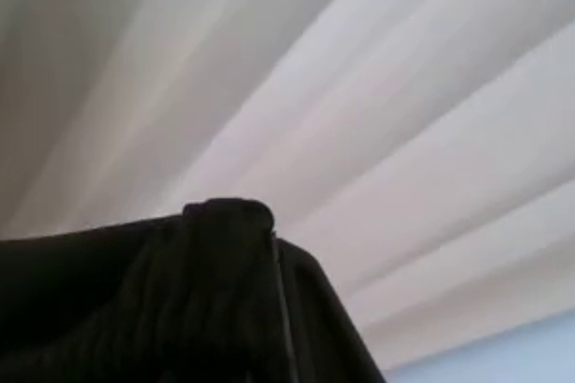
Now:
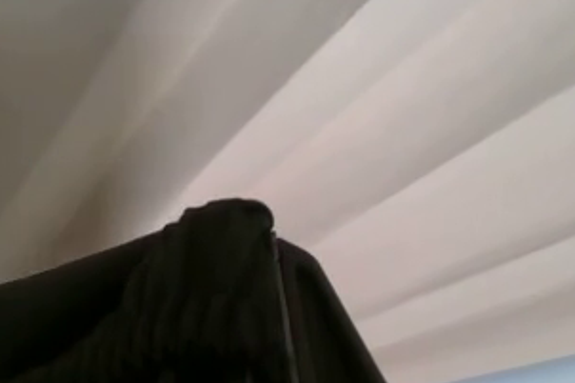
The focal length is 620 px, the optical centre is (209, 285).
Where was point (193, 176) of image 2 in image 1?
[197, 154]
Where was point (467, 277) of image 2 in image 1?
[459, 241]
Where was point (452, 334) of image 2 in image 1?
[447, 302]
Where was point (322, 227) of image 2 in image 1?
[321, 194]
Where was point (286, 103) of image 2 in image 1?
[289, 73]
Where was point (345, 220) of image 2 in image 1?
[344, 188]
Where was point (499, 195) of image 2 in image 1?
[485, 156]
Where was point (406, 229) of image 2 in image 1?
[400, 195]
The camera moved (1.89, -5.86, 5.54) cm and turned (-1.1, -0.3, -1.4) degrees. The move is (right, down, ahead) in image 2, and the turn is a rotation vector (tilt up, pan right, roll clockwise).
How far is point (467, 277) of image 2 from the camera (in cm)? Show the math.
In image 1: (459, 241)
Lens distortion: small
Without the rotation = (459, 241) rotated by (1.1, 0.3, 1.4) degrees = (464, 235)
Disparity in y = 235 − 277 = -42 px
Pixels from centre = 235 − 285 = -50 px
Depth = (focal length × move down − pixels from centre × move ahead) ÷ disparity = (620 × (-5.86) − (-50) × 5.54) ÷ (-42) = (-3633.2 − (-277)) ÷ (-42) = -3356.2 ÷ (-42) = 79.9 cm
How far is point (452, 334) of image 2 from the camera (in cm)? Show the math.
In image 1: (447, 302)
Lens distortion: small
Without the rotation = (447, 302) rotated by (1.1, 0.3, 1.4) degrees = (450, 296)
Disparity in y = 296 − 334 = -38 px
Pixels from centre = 296 − 285 = 11 px
Depth = (focal length × move down − pixels from centre × move ahead) ÷ disparity = (620 × (-5.86) − 11 × 5.54) ÷ (-38) = (-3633.2 − 60.94) ÷ (-38) = -3694.14 ÷ (-38) = 97.2 cm
